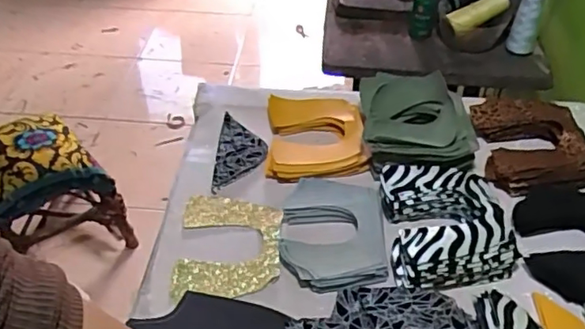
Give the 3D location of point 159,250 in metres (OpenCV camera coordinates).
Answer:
(-0.159, 0.102, 0.690)

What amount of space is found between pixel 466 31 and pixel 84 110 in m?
1.45

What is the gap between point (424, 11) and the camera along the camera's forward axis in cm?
101.2

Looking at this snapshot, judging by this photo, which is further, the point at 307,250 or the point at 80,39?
the point at 80,39

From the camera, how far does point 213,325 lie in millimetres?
604

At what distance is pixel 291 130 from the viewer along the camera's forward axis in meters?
0.85

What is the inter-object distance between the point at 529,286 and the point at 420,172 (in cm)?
18.1

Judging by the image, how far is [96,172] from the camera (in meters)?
1.38

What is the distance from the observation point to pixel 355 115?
845mm

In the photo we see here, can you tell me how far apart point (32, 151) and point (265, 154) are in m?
0.78

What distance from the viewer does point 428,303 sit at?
0.60m

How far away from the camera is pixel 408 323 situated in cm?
58.7

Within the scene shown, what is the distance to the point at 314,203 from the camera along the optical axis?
72.1 cm

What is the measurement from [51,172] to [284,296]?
2.875 feet

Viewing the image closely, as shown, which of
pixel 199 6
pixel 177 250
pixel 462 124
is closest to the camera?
pixel 177 250

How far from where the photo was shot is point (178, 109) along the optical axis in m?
2.03

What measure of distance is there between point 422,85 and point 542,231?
0.826ft

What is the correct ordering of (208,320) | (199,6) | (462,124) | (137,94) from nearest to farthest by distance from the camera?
(208,320), (462,124), (137,94), (199,6)

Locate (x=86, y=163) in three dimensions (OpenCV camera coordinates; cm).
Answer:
(-49.2, -0.3, 138.4)

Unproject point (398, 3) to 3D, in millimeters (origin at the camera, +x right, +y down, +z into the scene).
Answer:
(198, -300, 1080)

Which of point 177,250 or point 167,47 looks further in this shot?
point 167,47

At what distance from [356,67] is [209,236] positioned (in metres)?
0.43

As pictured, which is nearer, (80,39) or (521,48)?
(521,48)
